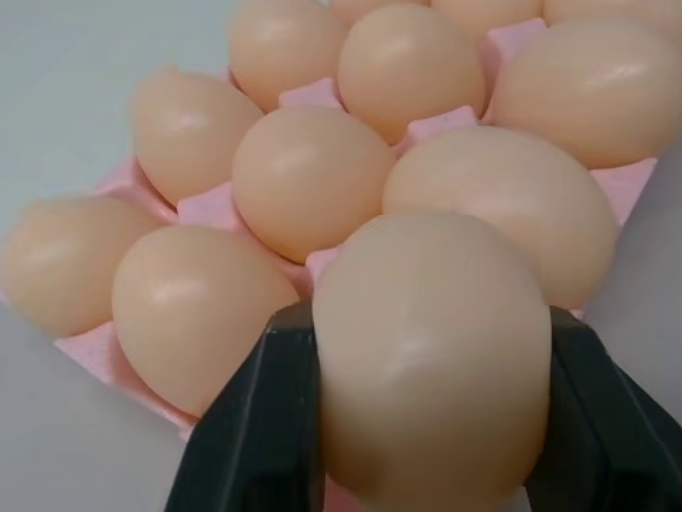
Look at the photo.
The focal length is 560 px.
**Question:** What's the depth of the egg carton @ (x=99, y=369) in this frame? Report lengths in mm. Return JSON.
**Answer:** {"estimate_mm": 119}

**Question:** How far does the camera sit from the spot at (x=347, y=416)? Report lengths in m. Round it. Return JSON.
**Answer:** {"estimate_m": 0.07}

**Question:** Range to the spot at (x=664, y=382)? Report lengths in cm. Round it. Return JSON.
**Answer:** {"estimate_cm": 12}

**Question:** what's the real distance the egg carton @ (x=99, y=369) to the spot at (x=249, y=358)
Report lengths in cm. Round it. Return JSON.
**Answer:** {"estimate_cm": 6}

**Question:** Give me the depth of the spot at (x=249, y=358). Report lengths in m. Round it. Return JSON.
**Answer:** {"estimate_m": 0.08}

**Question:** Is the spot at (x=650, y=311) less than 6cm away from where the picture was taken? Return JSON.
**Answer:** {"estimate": false}

